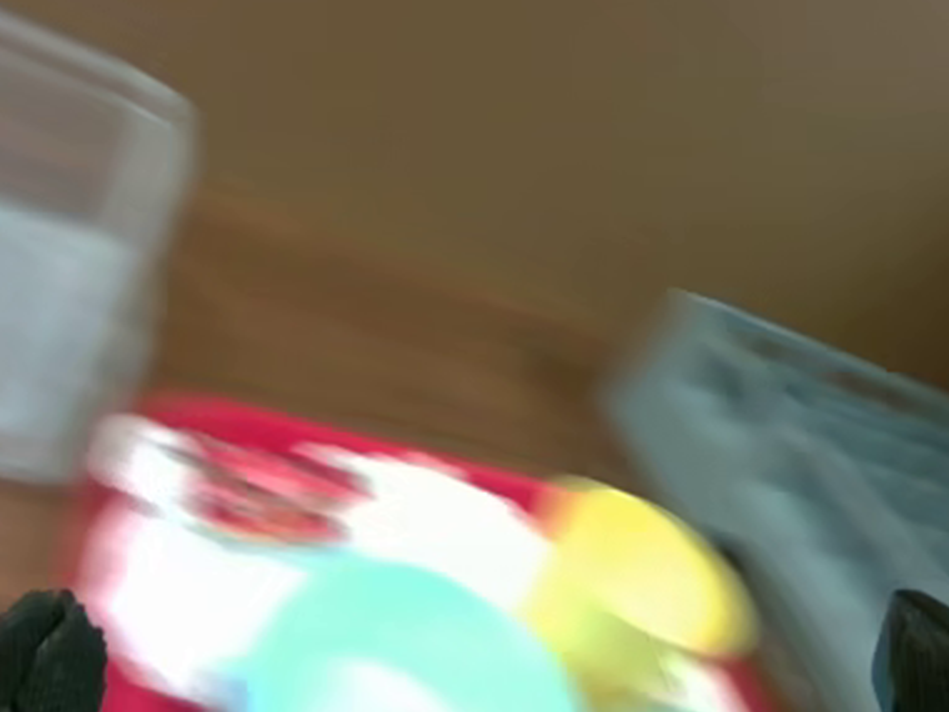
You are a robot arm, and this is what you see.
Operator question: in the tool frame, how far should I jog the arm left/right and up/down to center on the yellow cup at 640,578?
Right: 6.5 cm and down: 16.7 cm.
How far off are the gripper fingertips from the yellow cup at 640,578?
About 26.4 cm.
